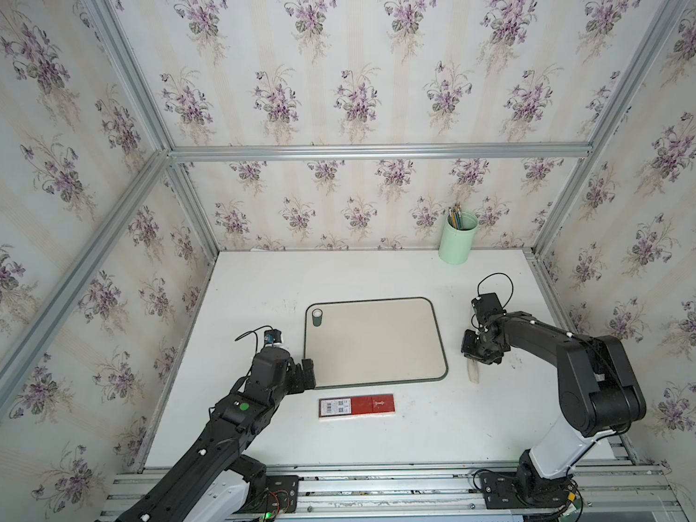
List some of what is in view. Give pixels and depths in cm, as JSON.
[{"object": "green pencil cup", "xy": [455, 246], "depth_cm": 114.4}, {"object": "pencils in cup", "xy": [454, 217], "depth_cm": 110.9}]
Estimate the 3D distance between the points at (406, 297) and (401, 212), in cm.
29.5
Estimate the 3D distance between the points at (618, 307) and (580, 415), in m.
0.59
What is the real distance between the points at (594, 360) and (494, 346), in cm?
26.2
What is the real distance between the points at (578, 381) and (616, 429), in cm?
10.7
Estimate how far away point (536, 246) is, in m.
1.25
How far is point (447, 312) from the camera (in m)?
1.06
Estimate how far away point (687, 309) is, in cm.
74.2
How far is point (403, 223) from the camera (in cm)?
119.7
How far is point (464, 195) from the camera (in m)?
1.12
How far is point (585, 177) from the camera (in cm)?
102.3
